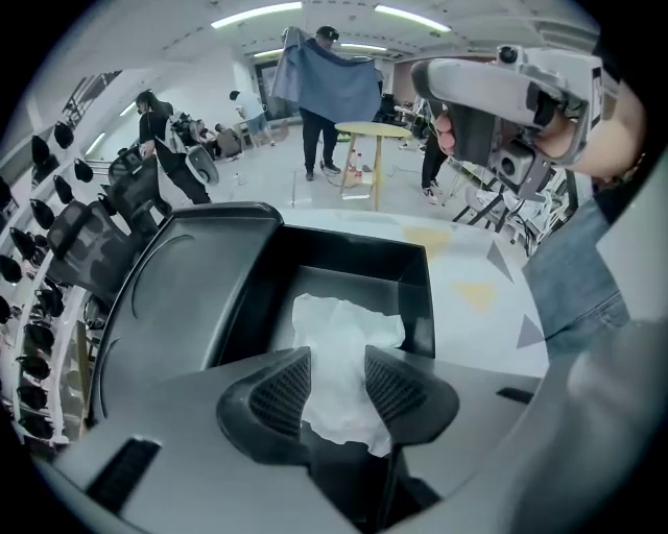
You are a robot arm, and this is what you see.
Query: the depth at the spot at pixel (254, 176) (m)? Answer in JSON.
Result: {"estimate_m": 2.099}
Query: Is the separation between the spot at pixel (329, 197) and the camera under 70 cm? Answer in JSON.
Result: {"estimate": false}
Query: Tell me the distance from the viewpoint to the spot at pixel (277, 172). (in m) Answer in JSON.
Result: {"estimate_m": 2.118}
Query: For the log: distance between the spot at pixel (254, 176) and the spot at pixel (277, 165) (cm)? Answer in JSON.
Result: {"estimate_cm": 45.3}
